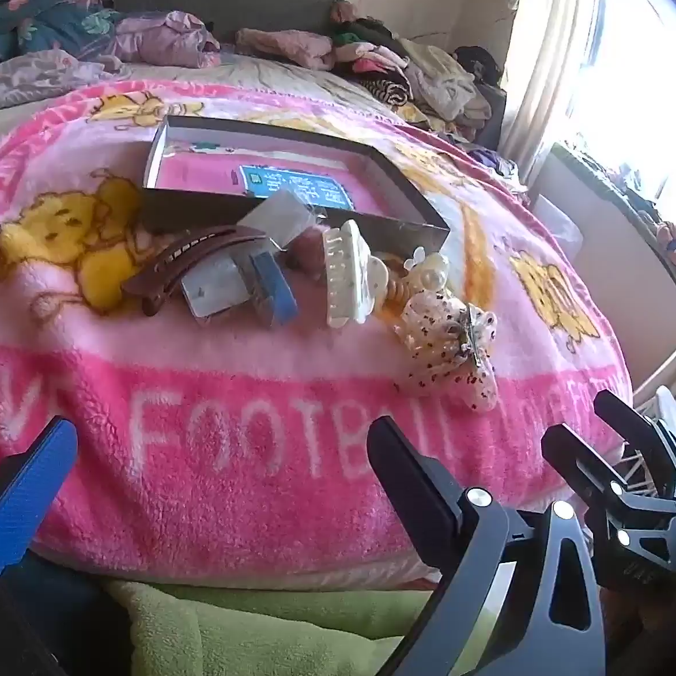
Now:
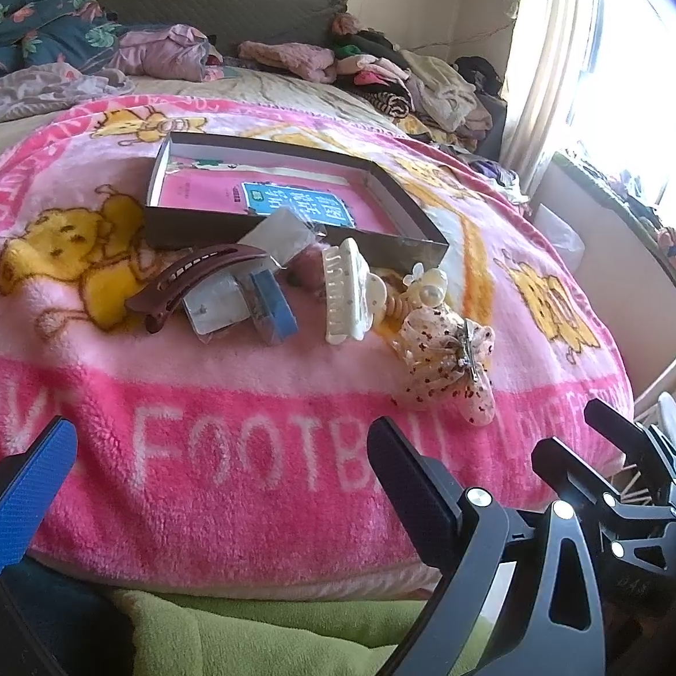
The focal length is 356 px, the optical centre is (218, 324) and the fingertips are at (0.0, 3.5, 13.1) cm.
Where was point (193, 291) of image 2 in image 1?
[191, 273]
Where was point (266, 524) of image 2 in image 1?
[267, 511]
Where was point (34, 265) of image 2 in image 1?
[29, 249]
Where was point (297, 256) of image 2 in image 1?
[297, 238]
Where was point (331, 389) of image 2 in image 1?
[333, 374]
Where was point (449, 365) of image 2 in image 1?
[452, 350]
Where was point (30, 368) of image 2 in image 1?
[25, 354]
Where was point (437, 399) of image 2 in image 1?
[439, 385]
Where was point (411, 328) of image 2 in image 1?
[413, 312]
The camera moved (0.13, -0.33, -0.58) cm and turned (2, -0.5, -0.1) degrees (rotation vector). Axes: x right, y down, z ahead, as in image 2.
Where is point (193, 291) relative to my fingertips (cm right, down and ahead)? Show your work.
Same point in image 1: (191, 273)
Lens distortion: small
Without the rotation = (191, 273) rotated by (-2, 0.5, 0.1) degrees = (194, 286)
Shift in y = 286 - 291 = -5 px, too small to triangulate
Depth ≈ 25.1 cm
Right of the camera = (x - centre x) · depth / focal length = (193 - 218) · 25.1 / 356 = -1.8 cm
Down from the camera = (y - centre y) · depth / focal length = (291 - 324) · 25.1 / 356 = -2.3 cm
From the fingertips = (right, down, depth) - fingertips = (-1.8, -2.3, 25.1) - (0.0, 3.5, 13.1) = (-1.8, -5.8, 12.0) cm
If I closed now, would that point be between the fingertips? no
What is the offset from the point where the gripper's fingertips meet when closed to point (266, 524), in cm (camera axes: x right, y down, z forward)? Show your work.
Same point in image 1: (267, 511)
Lens distortion: too large to triangulate
Depth ≈ 17.5 cm
Right of the camera ≈ 2.7 cm
Down from the camera ≈ 11.1 cm
From the fingertips = (right, down, depth) - fingertips = (2.7, 11.1, 17.5) - (0.0, 3.5, 13.1) = (2.7, 7.6, 4.4) cm
If I closed now, would that point be between the fingertips? no
